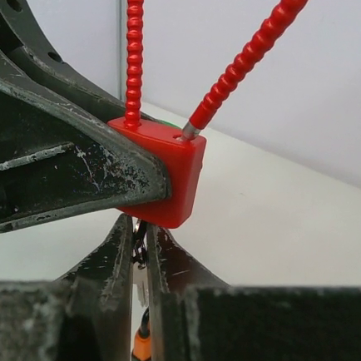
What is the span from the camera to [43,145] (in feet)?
0.41

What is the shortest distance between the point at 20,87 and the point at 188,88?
2.561 ft

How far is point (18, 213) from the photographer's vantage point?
135 millimetres

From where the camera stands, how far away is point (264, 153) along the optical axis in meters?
0.77

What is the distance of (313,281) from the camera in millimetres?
466

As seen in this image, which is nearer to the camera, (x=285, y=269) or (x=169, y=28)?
(x=285, y=269)

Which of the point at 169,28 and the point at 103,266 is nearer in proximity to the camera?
the point at 103,266

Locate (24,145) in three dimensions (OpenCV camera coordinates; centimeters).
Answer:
(-5.8, -1.3, 12.6)

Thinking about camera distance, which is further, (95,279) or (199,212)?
(199,212)

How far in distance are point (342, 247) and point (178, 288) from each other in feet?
1.68

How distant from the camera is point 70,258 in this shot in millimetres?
459

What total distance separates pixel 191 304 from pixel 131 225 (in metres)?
0.10

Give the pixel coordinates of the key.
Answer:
(142, 250)

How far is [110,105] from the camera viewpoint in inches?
5.36

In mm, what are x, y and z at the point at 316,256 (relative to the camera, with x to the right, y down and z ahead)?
(182, 103, 508)

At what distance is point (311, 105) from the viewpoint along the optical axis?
0.69 m

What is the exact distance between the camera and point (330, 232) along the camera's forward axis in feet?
1.82

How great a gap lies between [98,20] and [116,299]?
920mm
